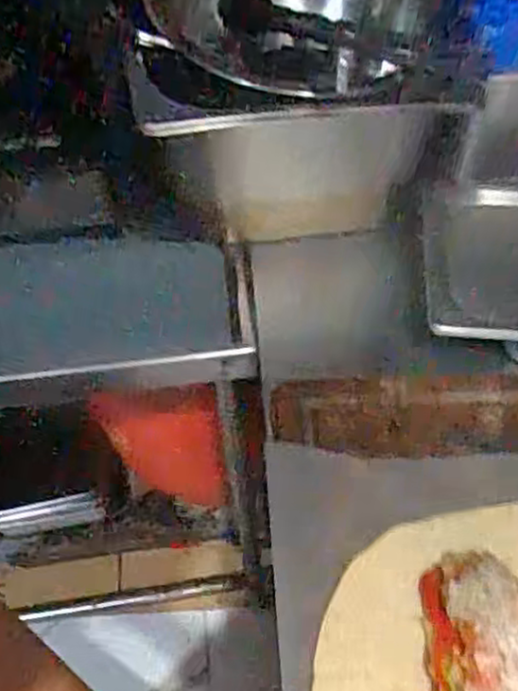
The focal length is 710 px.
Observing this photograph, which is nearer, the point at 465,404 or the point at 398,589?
the point at 398,589

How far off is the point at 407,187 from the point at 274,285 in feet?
0.499

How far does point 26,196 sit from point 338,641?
1.515ft

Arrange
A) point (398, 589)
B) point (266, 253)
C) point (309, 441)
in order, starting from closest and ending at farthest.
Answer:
point (398, 589) → point (309, 441) → point (266, 253)

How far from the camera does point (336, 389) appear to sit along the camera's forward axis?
53.0 centimetres

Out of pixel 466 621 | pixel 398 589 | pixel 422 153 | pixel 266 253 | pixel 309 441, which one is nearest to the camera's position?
pixel 466 621

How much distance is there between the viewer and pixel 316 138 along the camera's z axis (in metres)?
0.574

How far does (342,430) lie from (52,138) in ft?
1.090

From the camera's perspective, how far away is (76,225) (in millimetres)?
676

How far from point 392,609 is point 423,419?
0.489 ft

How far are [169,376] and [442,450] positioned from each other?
0.819 ft

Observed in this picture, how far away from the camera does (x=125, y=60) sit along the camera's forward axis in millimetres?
586

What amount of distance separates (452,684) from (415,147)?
42.1 cm

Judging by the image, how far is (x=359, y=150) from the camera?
59.3 cm

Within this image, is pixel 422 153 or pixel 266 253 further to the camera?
pixel 266 253

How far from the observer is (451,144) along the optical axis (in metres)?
0.610

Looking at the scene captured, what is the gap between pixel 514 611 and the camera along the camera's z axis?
37.7 cm

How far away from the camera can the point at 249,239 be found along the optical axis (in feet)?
2.223

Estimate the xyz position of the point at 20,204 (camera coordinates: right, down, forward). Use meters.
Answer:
(-0.200, -0.110, 0.668)

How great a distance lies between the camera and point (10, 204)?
26.30 inches

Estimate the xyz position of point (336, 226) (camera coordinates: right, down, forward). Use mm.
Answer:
(72, -99, 673)

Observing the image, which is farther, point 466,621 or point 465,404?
point 465,404

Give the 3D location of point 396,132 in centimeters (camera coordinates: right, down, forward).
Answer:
(10.9, -15.5, 58.8)
